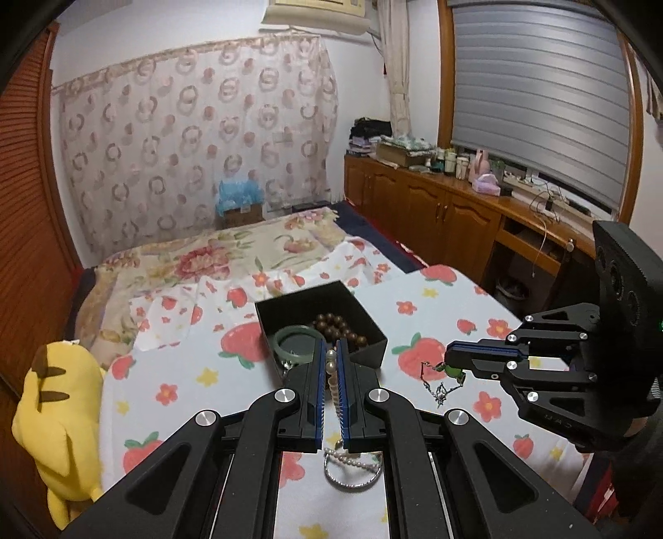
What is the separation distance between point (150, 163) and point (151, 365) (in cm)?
183.6

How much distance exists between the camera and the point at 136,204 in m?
1.482

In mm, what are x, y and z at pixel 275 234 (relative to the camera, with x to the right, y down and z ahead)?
(-285, -245, 1261)

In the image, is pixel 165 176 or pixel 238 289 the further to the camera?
pixel 165 176

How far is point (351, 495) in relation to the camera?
185mm

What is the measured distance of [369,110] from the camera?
6.413 ft

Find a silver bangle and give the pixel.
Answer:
(352, 477)

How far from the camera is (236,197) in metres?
1.827

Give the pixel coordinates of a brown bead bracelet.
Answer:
(335, 325)

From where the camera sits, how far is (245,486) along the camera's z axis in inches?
1.71

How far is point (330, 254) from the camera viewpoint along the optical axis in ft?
3.318

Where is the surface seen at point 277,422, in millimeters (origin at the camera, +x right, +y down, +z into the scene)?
(-17, 44, 71)

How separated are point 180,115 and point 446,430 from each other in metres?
2.114

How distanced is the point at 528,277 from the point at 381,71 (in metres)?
2.143

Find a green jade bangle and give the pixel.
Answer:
[290, 346]

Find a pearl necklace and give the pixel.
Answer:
(331, 373)

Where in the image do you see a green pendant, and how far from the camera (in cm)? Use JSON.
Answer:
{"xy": [449, 373], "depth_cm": 16.5}

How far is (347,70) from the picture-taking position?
1656 millimetres

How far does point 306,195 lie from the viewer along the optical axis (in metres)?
2.141

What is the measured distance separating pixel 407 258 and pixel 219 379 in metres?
0.939

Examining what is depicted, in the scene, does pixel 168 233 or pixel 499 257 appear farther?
pixel 168 233

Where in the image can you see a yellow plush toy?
[58, 423]

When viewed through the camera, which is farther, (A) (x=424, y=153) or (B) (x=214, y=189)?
(B) (x=214, y=189)
